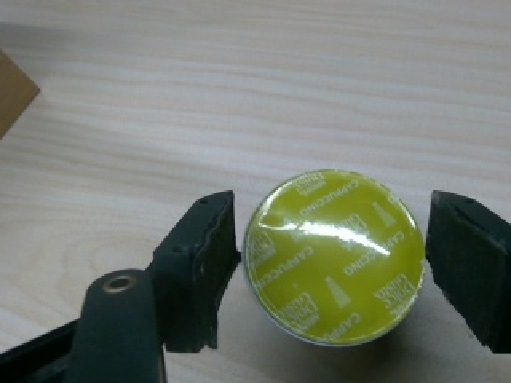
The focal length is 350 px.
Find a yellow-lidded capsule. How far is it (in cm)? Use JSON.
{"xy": [334, 257], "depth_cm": 8.4}
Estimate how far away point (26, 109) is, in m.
0.19
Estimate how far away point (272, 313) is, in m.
0.08
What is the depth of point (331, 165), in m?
0.16
